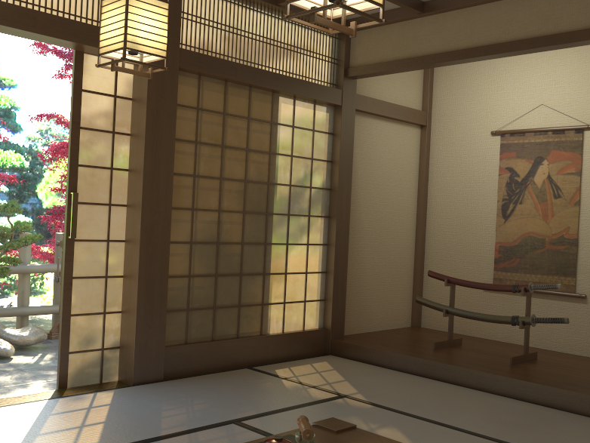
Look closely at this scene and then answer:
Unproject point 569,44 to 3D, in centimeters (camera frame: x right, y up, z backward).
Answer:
(189, 122, -469)

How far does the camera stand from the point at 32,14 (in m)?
3.93

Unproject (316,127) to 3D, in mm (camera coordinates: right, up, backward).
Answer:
(188, 830, -5900)

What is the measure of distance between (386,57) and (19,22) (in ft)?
10.1

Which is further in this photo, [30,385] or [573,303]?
[573,303]

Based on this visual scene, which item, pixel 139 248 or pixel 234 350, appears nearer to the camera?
pixel 139 248

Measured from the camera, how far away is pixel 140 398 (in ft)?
13.8

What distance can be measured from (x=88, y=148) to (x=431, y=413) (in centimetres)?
283

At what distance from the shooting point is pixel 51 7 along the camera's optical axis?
4105 mm

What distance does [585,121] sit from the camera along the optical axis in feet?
19.5

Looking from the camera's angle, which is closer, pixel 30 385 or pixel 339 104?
pixel 30 385

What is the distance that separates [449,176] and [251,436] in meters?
4.05

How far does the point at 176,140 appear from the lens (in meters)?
4.83

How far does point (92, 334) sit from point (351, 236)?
2.68 meters

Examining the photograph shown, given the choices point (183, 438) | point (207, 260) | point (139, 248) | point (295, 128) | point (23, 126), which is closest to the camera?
point (183, 438)

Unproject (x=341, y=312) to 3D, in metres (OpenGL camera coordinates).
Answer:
(0.42, -0.83, -6.09)

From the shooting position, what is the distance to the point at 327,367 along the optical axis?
17.8 ft

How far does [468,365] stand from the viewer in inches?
205

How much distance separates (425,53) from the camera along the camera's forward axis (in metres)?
5.50

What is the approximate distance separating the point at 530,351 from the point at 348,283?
1698mm

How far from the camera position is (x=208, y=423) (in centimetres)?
378

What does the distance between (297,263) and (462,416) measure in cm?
204

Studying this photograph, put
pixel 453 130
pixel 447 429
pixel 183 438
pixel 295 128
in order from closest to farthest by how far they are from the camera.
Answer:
pixel 183 438, pixel 447 429, pixel 295 128, pixel 453 130
